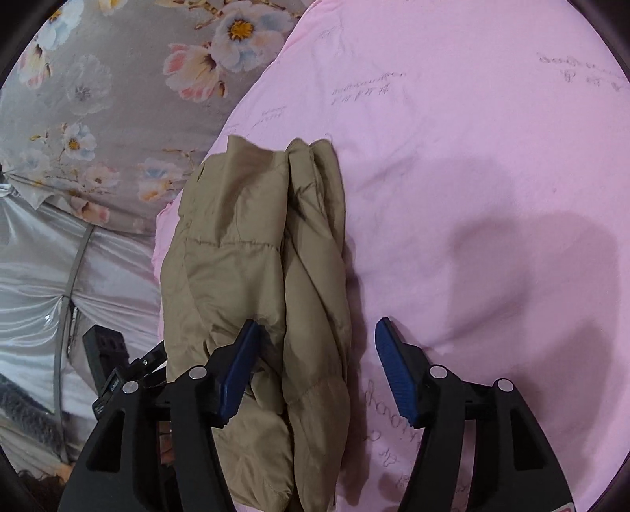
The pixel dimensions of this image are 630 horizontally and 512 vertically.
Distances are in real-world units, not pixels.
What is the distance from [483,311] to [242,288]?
0.360 ft

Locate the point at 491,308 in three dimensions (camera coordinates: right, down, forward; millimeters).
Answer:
(68, 18, 75)

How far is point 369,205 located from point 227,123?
621mm

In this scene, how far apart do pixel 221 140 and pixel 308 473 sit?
71.6cm

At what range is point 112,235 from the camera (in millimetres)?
752

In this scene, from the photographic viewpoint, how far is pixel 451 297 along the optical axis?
90mm

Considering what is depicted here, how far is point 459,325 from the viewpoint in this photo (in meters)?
0.084

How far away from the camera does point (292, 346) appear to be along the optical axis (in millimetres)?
107

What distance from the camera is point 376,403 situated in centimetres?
10.4

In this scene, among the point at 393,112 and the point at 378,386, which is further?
the point at 393,112

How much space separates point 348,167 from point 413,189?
0.210ft

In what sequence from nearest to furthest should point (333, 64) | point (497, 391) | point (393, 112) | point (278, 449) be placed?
point (497, 391) → point (278, 449) → point (393, 112) → point (333, 64)

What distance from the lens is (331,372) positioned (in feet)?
0.347

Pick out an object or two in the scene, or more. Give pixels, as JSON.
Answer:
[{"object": "floral cover", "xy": [118, 99]}]

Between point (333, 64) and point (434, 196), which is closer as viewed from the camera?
point (434, 196)

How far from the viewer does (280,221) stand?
0.415 feet

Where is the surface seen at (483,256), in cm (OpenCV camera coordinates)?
(6.8, -0.3, 8.3)

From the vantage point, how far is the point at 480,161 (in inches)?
3.50
